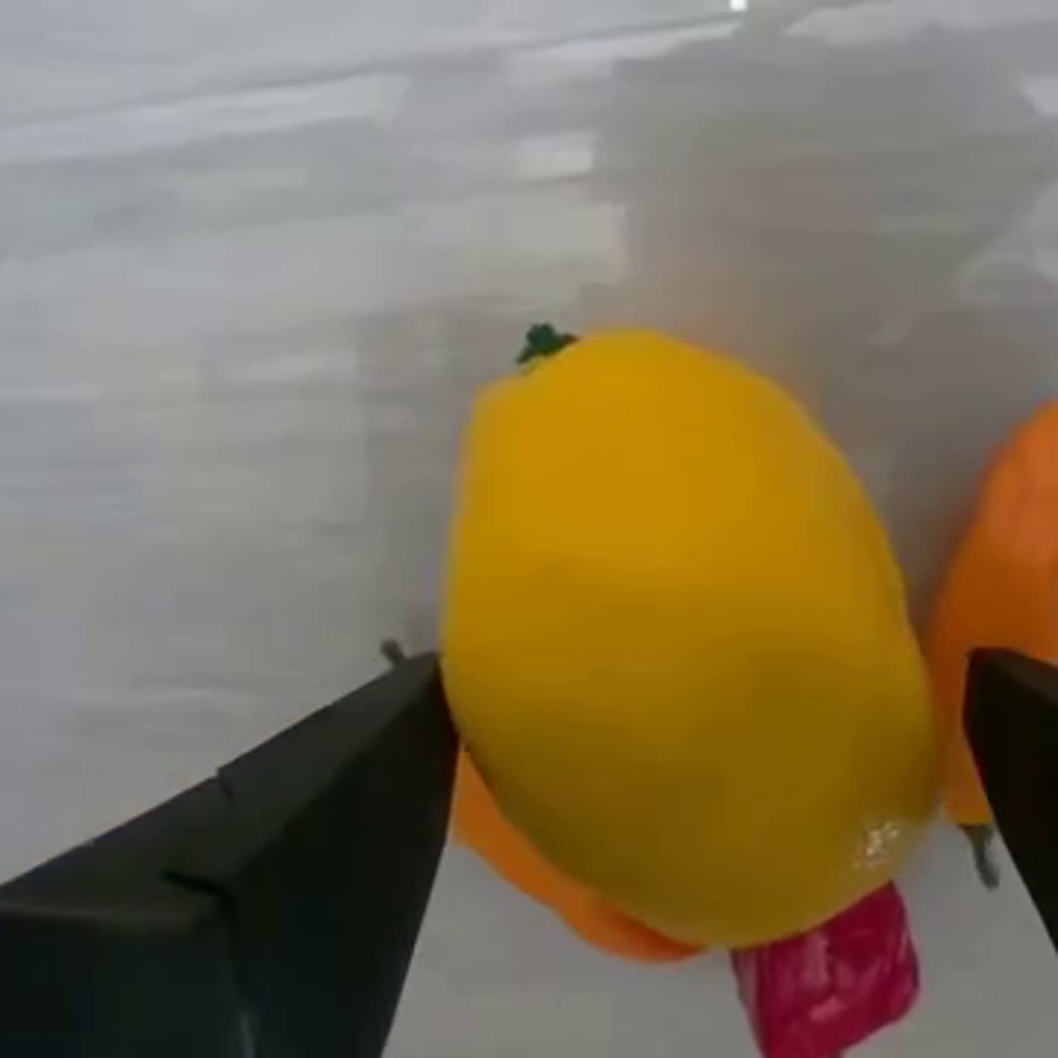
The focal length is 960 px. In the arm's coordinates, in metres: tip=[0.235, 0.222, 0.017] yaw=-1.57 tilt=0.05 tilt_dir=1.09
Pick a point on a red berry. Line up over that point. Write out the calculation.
Red berry: at (830, 971)
Where the gripper would land: (707, 705)
Error right in the image ≈ 0.016 m
Error up in the image ≈ -0.039 m
Image right, in the arm's axes = (cos(yaw), sin(yaw)) = (cos(-1.57), sin(-1.57)) = (0.001, -1.000)
Image up, in the arm's axes = (-sin(yaw), cos(yaw)) = (1.000, 0.001)
Move = error right · image right + error up · image up = 0.016 · (0.001, -1.000) + (-0.039) · (1.000, 0.001) = (-0.039, -0.016) m
New position = tip + move = (0.235, 0.222) + (-0.039, -0.016) = (0.196, 0.206) m
Distance to move = √((-0.039)² + (-0.016)²) = 0.042 m
Lined up before moving (within 0.02 m)? 0.042 ≥ 0.02, so no
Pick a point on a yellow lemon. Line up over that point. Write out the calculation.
Yellow lemon: at (683, 636)
Where the gripper would land: (707, 705)
Error right in the image ≈ -0.004 m
Error up in the image ≈ 0.015 m
Image right, in the arm's axes = (cos(yaw), sin(yaw)) = (cos(-1.57), sin(-1.57)) = (0.001, -1.000)
Image up, in the arm's axes = (-sin(yaw), cos(yaw)) = (1.000, 0.001)
Move = error right · image right + error up · image up = -0.004 · (0.001, -1.000) + 0.015 · (1.000, 0.001) = (0.015, 0.004) m
New position = tip + move = (0.235, 0.222) + (0.015, 0.004) = (0.250, 0.226) m
Distance to move = √(0.015² + 0.004²) = 0.016 m
Lined up before moving (within 0.02 m)? 0.016 < 0.02, so yes
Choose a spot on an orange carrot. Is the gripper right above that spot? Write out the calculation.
Orange carrot: at (1009, 589)
Where the gripper would land: (707, 705)
Error right in the image ≈ 0.036 m
Error up in the image ≈ 0.010 m
Image right, in the arm's axes = (cos(yaw), sin(yaw)) = (cos(-1.57), sin(-1.57)) = (0.001, -1.000)
Image up, in the arm's axes = (-sin(yaw), cos(yaw)) = (1.000, 0.001)
Move = error right · image right + error up · image up = 0.036 · (0.001, -1.000) + 0.010 · (1.000, 0.001) = (0.010, -0.036) m
New position = tip + move = (0.235, 0.222) + (0.010, -0.036) = (0.245, 0.186) m
Distance to move = √(0.010² + (-0.036)²) = 0.037 m
Lined up (within 0.02 m)? 0.037 ≥ 0.02, so no
